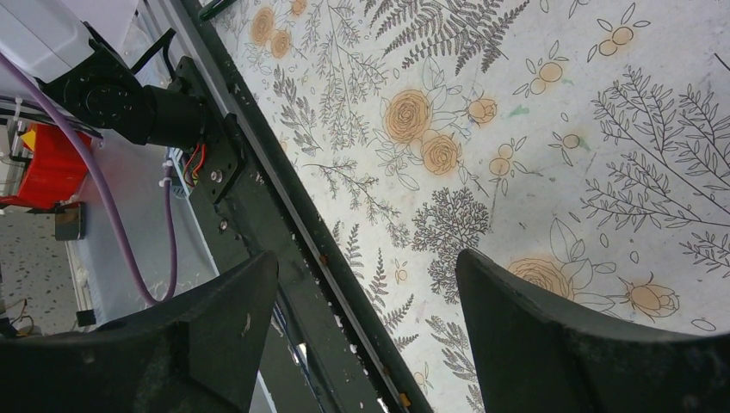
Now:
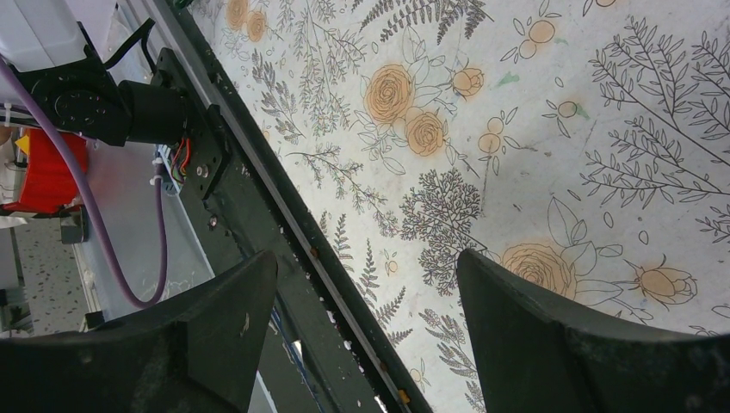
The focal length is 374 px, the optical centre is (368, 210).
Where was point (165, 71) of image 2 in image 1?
[184, 79]
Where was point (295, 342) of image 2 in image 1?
[300, 345]
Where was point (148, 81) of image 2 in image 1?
[165, 86]
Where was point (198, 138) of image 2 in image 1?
[213, 145]
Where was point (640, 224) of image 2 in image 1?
[631, 245]
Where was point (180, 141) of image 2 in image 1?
[195, 146]
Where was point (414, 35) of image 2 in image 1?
[434, 65]
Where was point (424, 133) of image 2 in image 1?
[439, 154]
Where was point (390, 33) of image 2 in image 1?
[411, 62]
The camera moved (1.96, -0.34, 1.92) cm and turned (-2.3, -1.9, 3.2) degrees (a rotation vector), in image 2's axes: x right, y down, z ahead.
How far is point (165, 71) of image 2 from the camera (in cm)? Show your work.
Same point in image 1: (184, 79)
Lens distortion: small
Corrected for the turn = (184, 79) rotated by (2.3, 1.9, -3.2) degrees = (189, 74)
Shift in x = 189 − 165 = 24 px
Pixels from centre = 189 − 368 = -179 px
Depth = (focal length × move right − pixels from centre × move ahead) / shift = (374 × 1.96 − (-179) × 1.92) / 24 = (733.04 − (-343.68)) / 24 = 1076.72 / 24 = 44.9 cm
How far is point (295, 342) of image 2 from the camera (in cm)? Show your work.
Same point in image 1: (300, 345)
Lens distortion: small
Corrected for the turn = (300, 345) rotated by (2.3, 1.9, -3.2) degrees = (321, 331)
Shift in x = 321 − 295 = 26 px
Pixels from centre = 321 − 368 = -47 px
Depth = (focal length × move right − pixels from centre × move ahead) / shift = (374 × 1.96 − (-47) × 1.92) / 26 = (733.04 − (-90.24)) / 26 = 823.28 / 26 = 31.7 cm
